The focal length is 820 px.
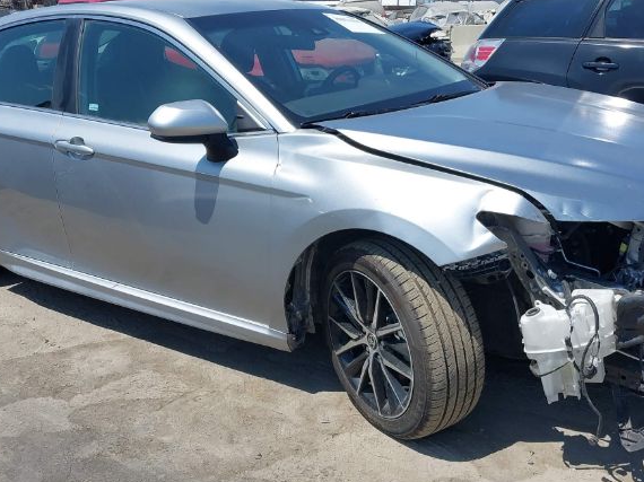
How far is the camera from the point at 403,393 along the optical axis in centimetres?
320

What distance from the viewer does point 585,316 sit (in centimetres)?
273

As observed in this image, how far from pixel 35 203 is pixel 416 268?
2213 mm

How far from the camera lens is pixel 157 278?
12.5ft

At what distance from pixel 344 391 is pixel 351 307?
1.90ft

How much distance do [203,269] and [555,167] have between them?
155cm

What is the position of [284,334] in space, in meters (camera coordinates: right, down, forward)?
(-0.16, 0.39, 3.44)

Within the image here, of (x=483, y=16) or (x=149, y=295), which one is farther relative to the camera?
(x=483, y=16)

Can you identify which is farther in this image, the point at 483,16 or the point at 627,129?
the point at 483,16

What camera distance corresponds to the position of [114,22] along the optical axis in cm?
396

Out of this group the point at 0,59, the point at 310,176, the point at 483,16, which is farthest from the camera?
the point at 483,16

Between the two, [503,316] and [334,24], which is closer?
[503,316]

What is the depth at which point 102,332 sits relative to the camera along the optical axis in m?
4.45

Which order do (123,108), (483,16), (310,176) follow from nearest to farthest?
(310,176), (123,108), (483,16)

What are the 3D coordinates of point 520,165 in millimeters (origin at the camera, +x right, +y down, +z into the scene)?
(707, -270, 2927)

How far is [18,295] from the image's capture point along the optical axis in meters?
5.05

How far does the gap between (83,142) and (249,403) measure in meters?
1.45

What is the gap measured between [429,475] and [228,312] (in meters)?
1.11

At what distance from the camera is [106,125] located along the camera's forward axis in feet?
12.6

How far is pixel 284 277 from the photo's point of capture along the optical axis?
3323 millimetres

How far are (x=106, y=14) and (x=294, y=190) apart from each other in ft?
5.07

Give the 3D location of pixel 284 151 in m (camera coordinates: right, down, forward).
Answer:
(-0.15, -0.36, 3.29)

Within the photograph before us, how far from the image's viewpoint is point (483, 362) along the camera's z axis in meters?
3.05
